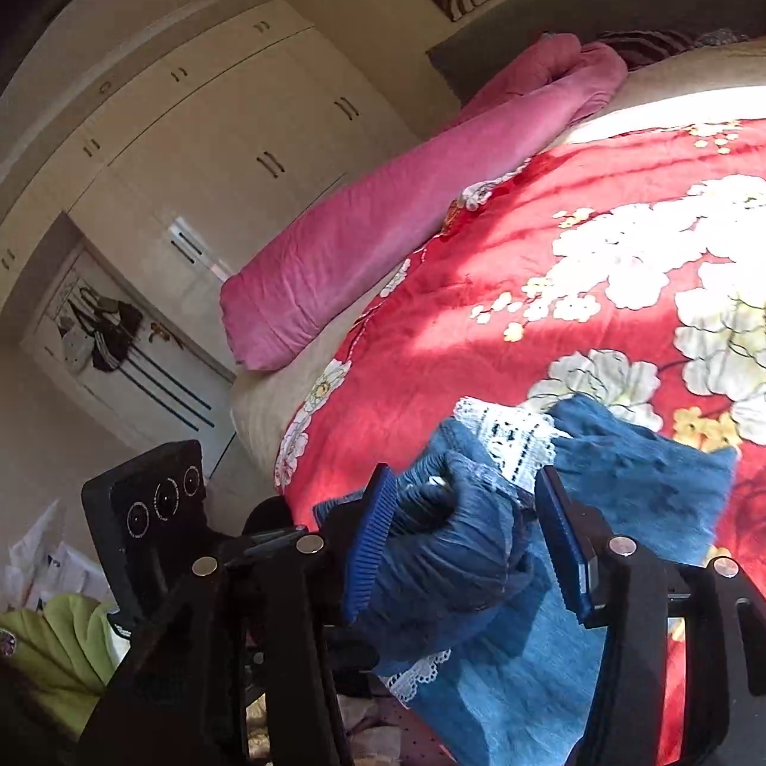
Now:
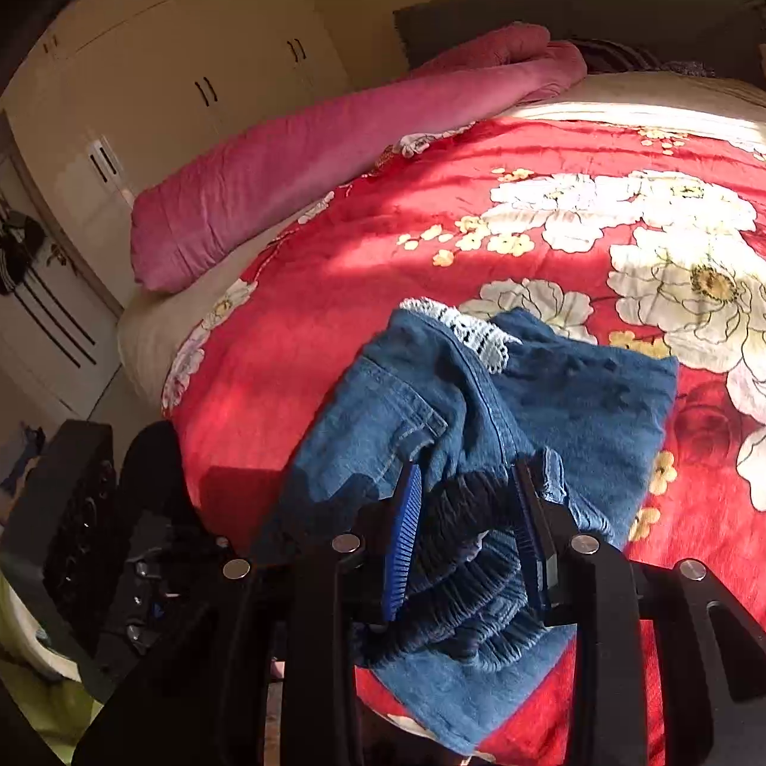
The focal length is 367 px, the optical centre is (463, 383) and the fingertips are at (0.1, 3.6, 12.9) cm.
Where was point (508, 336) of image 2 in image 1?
[555, 431]
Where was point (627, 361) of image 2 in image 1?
[676, 459]
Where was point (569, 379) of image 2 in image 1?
[617, 478]
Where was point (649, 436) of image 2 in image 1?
[696, 541]
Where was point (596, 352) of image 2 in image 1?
[645, 449]
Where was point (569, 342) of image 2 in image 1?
[627, 431]
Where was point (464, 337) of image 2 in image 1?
[509, 437]
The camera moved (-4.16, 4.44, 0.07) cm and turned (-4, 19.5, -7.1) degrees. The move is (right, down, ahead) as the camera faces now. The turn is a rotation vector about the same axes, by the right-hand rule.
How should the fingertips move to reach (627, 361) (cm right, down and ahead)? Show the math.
Same point in image 1: (676, 459)
Lens distortion: too large to triangulate
Estimated depth ≈ 16.6 cm
Right of the camera ≈ 8.0 cm
Down from the camera ≈ -1.1 cm
From the fingertips = (right, down, depth) - fingertips = (8.0, -1.1, 16.6) - (0.1, 3.6, 12.9) = (7.9, -4.7, 3.7) cm
Between the fingers? no
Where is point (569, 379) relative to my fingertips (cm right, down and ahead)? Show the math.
Same point in image 1: (617, 478)
Lens distortion: too large to triangulate
Estimated depth ≈ 17.6 cm
Right of the camera = (x - centre x) * depth / focal length = (569 - 463) * 17.6 / 367 = 5.1 cm
Down from the camera = (y - centre y) * depth / focal length = (379 - 383) * 17.6 / 367 = -0.2 cm
From the fingertips = (right, down, depth) - fingertips = (5.1, -0.2, 17.6) - (0.1, 3.6, 12.9) = (5.0, -3.8, 4.7) cm
Between the fingers? no
